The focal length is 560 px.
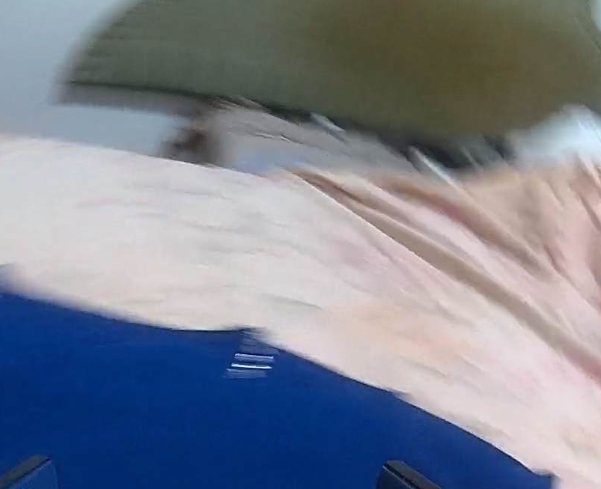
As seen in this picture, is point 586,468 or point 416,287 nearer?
point 586,468

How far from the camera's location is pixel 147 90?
1363 mm

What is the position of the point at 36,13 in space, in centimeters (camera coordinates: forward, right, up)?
(123.3, -64.6, 62.2)

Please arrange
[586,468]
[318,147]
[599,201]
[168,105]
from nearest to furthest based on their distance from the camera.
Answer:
[586,468], [599,201], [318,147], [168,105]

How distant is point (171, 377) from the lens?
0.957ft

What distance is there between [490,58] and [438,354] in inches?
54.45

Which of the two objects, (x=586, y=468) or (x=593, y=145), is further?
(x=593, y=145)

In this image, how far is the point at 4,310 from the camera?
1.007 feet

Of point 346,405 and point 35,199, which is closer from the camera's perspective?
point 346,405

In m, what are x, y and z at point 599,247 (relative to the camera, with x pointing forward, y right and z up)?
(0.605, 0.362, 0.009)

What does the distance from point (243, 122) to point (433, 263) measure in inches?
29.43

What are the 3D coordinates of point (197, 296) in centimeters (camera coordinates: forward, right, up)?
(38.4, -7.2, -3.6)

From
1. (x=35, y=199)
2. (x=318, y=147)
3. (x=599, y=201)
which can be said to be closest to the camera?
(x=35, y=199)

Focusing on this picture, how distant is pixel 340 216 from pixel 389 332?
0.784 feet

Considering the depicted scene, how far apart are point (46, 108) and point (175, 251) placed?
111.7 cm

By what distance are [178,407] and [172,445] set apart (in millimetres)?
29

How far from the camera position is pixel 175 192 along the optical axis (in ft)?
1.894

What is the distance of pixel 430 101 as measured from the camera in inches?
60.57

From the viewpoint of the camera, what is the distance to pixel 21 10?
4.000 feet

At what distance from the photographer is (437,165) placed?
3.888 ft

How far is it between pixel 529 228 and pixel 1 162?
632 mm

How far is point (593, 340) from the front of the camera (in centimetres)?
42.8

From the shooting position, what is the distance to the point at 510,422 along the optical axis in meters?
0.323
